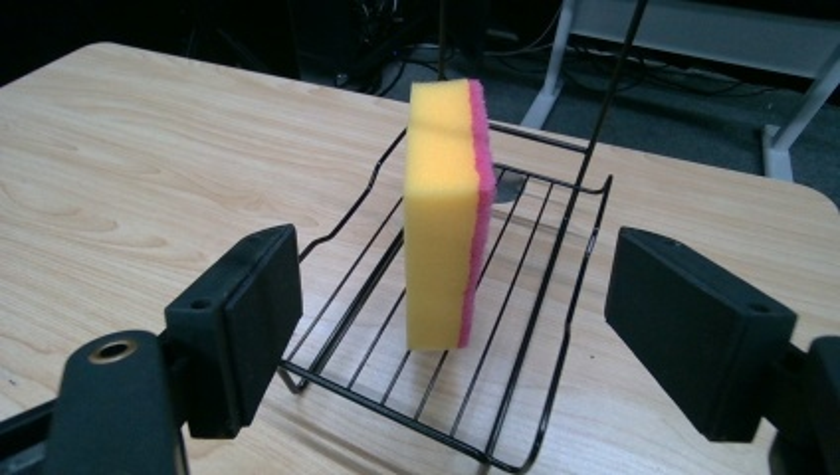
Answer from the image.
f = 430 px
> Is the 1.7 inches opening of the gripper too small for the sponge? True or false?
false
> what's the camera-frame offset from the sponge located at (442, 212) to the rack located at (516, 327) (left/right, up/down, forward/back)? I need it in inches. A rough figure will do. Count right and up and forward as positive.
(+2, -3, +5)
